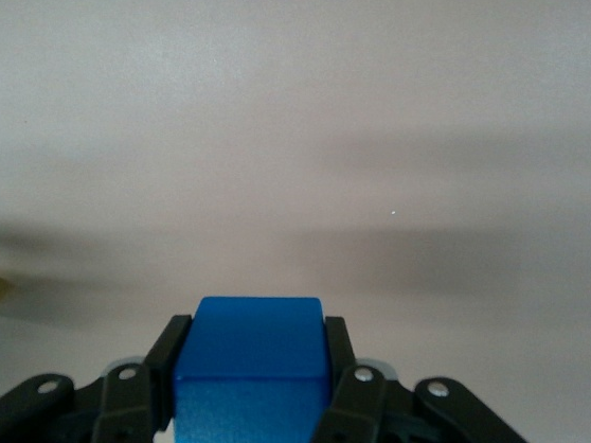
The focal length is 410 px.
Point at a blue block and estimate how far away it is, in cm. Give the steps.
Pixel: (250, 376)
Edge pixels: (175, 369), (328, 369)
Size in pixels = 328 − 175 = 153 px
Real size ≈ 4.6 cm
Depth = focal length × real size / size in pixels = 410 × 4.6 / 153 = 12.3 cm
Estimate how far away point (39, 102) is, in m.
0.361
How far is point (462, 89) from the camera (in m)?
0.319
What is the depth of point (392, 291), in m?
0.364
